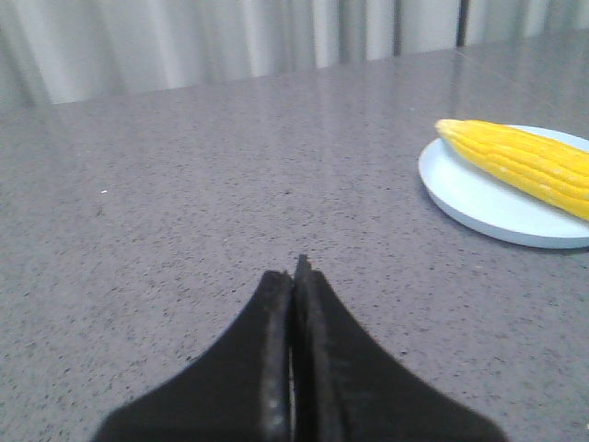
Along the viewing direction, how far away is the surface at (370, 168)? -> 468 mm.
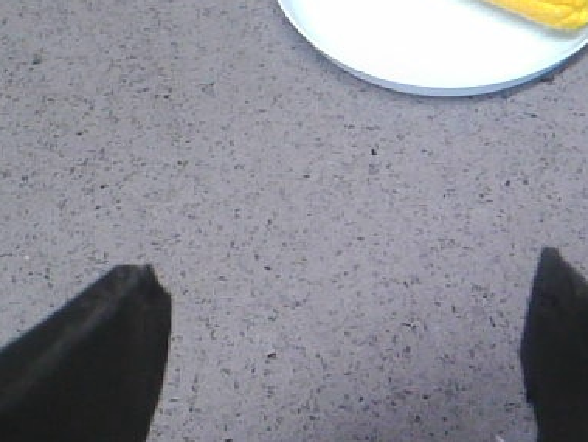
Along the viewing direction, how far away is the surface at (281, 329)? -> 317 mm.
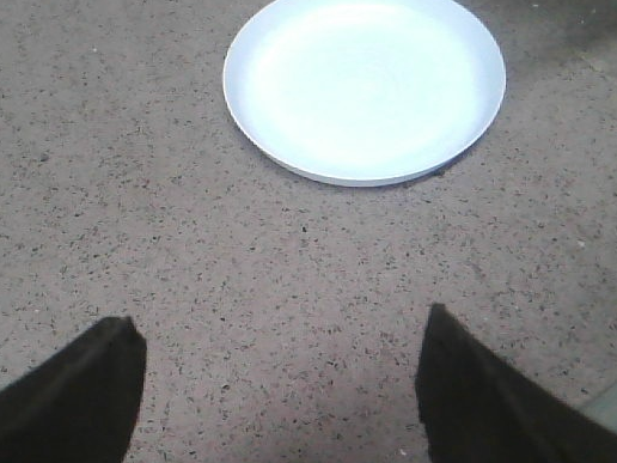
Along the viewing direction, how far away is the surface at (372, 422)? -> 292 mm.
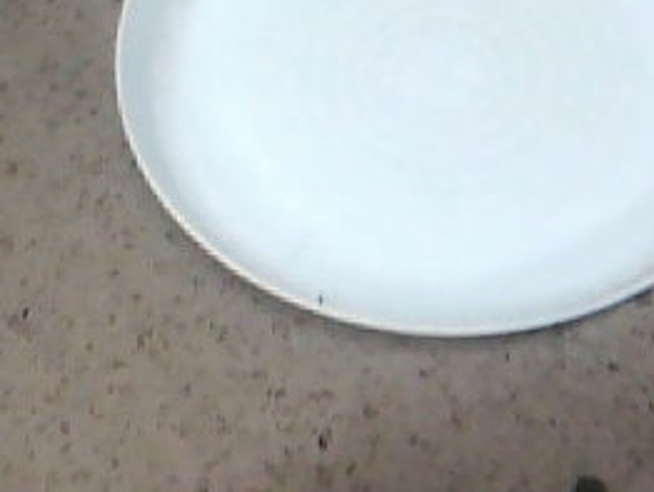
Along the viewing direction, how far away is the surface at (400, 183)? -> 341 mm.
